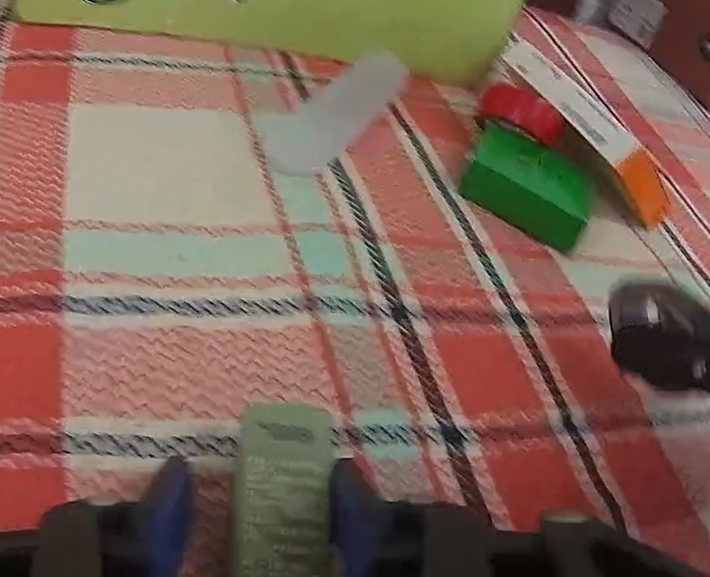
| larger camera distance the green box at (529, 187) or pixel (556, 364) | The green box at (529, 187). |
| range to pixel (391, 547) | 9.7 cm. |
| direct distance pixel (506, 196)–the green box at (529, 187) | 1.1 cm. |
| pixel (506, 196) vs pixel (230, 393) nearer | Pixel (230, 393). |
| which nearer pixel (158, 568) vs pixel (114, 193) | Pixel (158, 568). |
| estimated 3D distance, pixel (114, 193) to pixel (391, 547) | 18.0 cm. |
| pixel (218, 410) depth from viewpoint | 17.9 cm. |
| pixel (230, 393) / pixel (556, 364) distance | 12.3 cm. |
